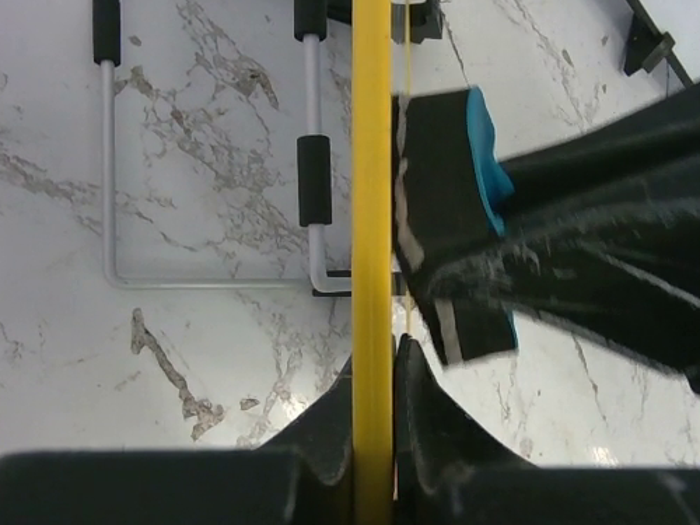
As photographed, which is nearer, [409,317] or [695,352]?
[695,352]

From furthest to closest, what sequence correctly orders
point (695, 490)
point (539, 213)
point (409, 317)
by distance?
point (409, 317) → point (539, 213) → point (695, 490)

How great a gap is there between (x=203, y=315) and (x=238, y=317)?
1.6cm

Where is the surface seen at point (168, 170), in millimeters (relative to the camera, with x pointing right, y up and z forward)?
(-80, 41, 251)

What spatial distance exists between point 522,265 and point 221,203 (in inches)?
6.69

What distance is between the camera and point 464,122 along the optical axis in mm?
111

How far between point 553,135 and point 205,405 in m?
0.30

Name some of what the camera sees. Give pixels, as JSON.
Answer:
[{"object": "wire stand", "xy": [310, 175]}]

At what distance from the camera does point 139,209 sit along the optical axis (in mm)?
243

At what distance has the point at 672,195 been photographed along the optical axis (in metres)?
0.11

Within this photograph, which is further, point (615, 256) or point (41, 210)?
point (41, 210)

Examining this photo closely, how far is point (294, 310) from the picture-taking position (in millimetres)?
276

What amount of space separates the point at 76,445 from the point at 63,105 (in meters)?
0.14

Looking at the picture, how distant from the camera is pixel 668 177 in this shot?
4.36 inches

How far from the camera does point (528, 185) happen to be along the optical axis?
0.12 metres

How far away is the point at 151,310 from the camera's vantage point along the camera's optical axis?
0.793 ft

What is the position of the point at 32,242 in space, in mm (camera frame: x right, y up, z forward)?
(-123, 7, 222)

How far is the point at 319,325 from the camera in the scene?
11.11 inches
